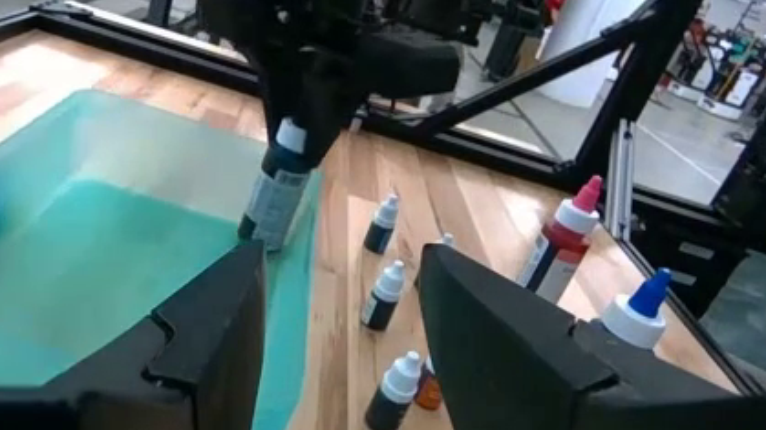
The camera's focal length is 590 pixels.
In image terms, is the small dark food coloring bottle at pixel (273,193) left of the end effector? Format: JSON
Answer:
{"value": true}
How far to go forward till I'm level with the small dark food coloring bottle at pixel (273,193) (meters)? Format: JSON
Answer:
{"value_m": 0.284}
